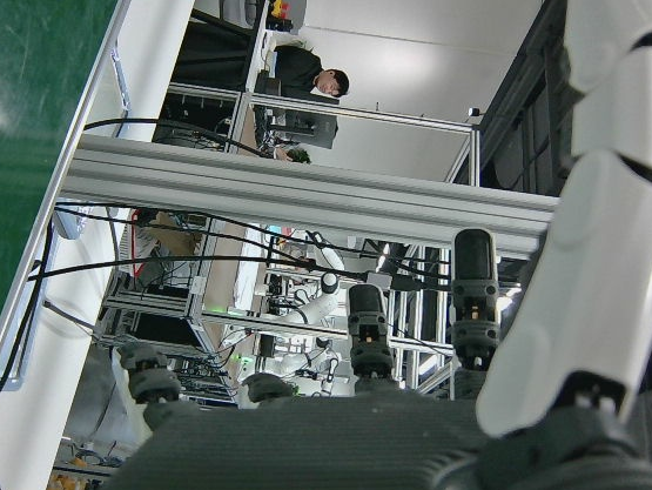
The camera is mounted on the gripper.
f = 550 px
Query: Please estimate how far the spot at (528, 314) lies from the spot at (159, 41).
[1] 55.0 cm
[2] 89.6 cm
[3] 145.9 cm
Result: [3]
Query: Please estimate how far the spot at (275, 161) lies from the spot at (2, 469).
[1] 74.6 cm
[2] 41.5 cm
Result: [1]
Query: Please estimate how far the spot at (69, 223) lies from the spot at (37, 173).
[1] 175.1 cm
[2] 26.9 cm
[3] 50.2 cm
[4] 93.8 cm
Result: [3]
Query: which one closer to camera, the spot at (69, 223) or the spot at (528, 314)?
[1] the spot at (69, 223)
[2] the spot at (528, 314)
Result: [2]
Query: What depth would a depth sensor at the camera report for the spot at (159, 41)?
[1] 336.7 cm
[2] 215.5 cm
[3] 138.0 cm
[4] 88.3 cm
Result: [3]
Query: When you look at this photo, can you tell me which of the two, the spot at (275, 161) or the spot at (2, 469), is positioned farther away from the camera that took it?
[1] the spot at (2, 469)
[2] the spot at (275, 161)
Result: [1]
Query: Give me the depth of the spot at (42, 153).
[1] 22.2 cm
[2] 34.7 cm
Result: [2]
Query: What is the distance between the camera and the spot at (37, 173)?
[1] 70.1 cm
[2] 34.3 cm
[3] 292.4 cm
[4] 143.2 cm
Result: [2]
